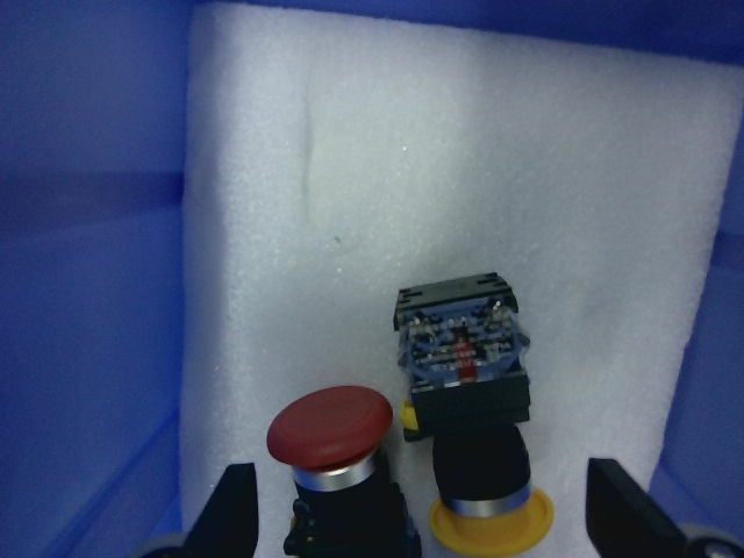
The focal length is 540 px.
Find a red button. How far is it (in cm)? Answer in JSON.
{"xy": [331, 427], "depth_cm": 17.8}
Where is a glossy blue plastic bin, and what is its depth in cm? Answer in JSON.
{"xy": [94, 70], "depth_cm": 14.0}
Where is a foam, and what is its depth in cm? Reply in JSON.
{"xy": [373, 157], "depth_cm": 19.0}
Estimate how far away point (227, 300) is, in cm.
20.0
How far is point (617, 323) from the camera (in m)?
0.202
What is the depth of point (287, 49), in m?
0.183
